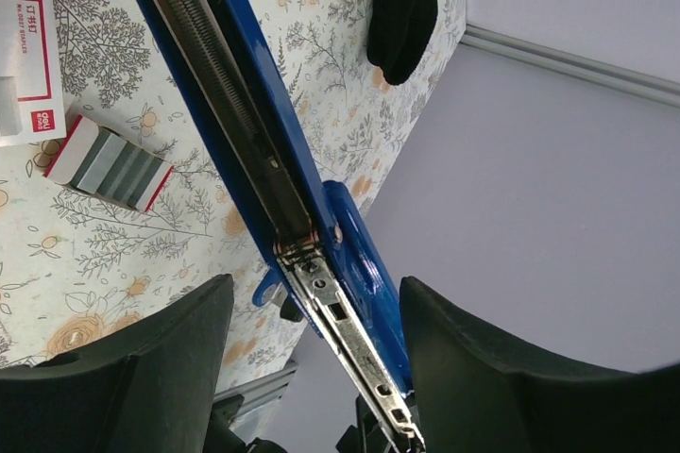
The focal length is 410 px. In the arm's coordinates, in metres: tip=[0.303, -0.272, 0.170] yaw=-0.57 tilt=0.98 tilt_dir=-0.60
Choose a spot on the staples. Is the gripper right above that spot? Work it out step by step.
Staples: at (121, 174)
Going straight down, the gripper lands at: (316, 281)
Gap right in the picture ≈ 0.016 m, after correcting for the viewing angle (in raw pixels, the point is left of the landing spot)
Gap up in the picture ≈ -0.041 m, after correcting for the viewing angle (in raw pixels, the point is above the landing spot)
Picture right, in the arm's axes = (cos(yaw), sin(yaw)) = (cos(-0.57), sin(-0.57)) = (0.842, -0.540)
Picture up, in the arm's axes = (-sin(yaw), cos(yaw)) = (0.540, 0.842)
Move = gap right × picture right + gap up × picture up = 0.016 × (0.842, -0.540) + (-0.041) × (0.540, 0.842) = (-0.009, -0.043) m
Target = tip + move = (0.303, -0.272) + (-0.009, -0.043) = (0.294, -0.315) m
Length of the move = √((-0.009)² + (-0.043)²) = 0.044 m
Lined up (within 0.02 m)? 0.044 ≥ 0.02, so no
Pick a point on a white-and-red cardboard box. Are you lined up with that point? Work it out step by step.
White-and-red cardboard box: at (0, 71)
Going straight down, the gripper lands at: (316, 281)
Gap right in the picture ≈ -0.009 m
Gap up in the picture ≈ 0.040 m
Picture right, in the arm's axes = (cos(yaw), sin(yaw)) = (cos(-0.57), sin(-0.57)) = (0.842, -0.540)
Picture up, in the arm's axes = (-sin(yaw), cos(yaw)) = (0.540, 0.842)
Move = gap right × picture right + gap up × picture up = -0.009 × (0.842, -0.540) + 0.040 × (0.540, 0.842) = (0.014, 0.039) m
Target = tip + move = (0.303, -0.272) + (0.014, 0.039) = (0.317, -0.233) m
Length of the move = √(0.014² + 0.039²) = 0.041 m
Lined up (within 0.02 m)? 0.041 ≥ 0.02, so no
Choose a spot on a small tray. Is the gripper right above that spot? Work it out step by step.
Small tray: at (76, 152)
Going straight down, the gripper lands at: (316, 281)
Gap right in the picture ≈ 0.000 m
Gap up in the picture ≈ -0.012 m, after correcting for the viewing angle (in raw pixels, the point is above the landing spot)
Picture right, in the arm's axes = (cos(yaw), sin(yaw)) = (cos(-0.57), sin(-0.57)) = (0.842, -0.540)
Picture up, in the arm's axes = (-sin(yaw), cos(yaw)) = (0.540, 0.842)
Move = gap right × picture right + gap up × picture up = 0.000 × (0.842, -0.540) + (-0.012) × (0.540, 0.842) = (-0.006, -0.010) m
Target = tip + move = (0.303, -0.272) + (-0.006, -0.010) = (0.297, -0.282) m
Length of the move = √((-0.006)² + (-0.010)²) = 0.012 m
Lined up (within 0.02 m)? 0.012 < 0.02, so yes
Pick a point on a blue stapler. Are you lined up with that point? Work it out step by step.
Blue stapler: at (297, 209)
Going straight down, the gripper lands at: (316, 281)
Gap right in the picture ≈ 0.002 m
Gap up in the picture ≈ 0.034 m
Picture right, in the arm's axes = (cos(yaw), sin(yaw)) = (cos(-0.57), sin(-0.57)) = (0.842, -0.540)
Picture up, in the arm's axes = (-sin(yaw), cos(yaw)) = (0.540, 0.842)
Move = gap right × picture right + gap up × picture up = 0.002 × (0.842, -0.540) + 0.034 × (0.540, 0.842) = (0.020, 0.028) m
Target = tip + move = (0.303, -0.272) + (0.020, 0.028) = (0.323, -0.244) m
Length of the move = √(0.020² + 0.028²) = 0.034 m
Lined up (within 0.02 m)? 0.034 ≥ 0.02, so no
